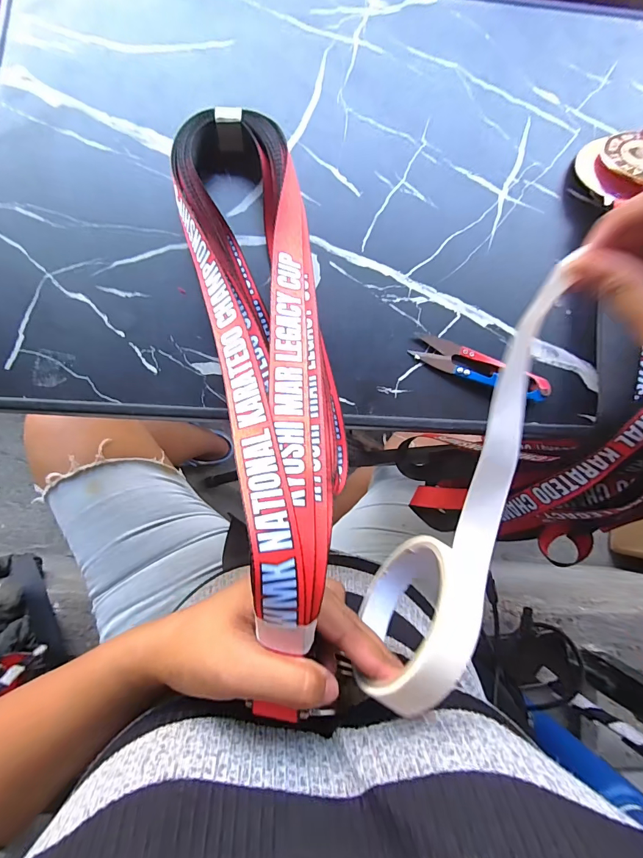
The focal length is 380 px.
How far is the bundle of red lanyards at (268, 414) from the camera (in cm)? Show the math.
Opposite edges: (209, 107), (311, 646)
Physical size ≈ 35.0 cm
Apparent size = sqrt((311 - 209)^2 + (646 - 107)^2) = 549 px
Depth = focal length * physical size / apparent size = 380 * 35.0 / 549 = 24.2 cm
